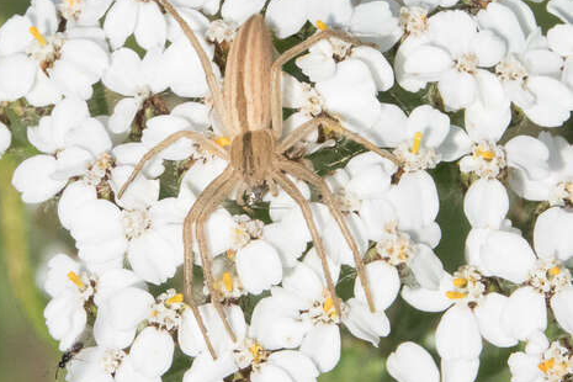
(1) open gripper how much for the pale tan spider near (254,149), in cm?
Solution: 1.4cm
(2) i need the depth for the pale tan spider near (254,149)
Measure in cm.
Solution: 8.0cm
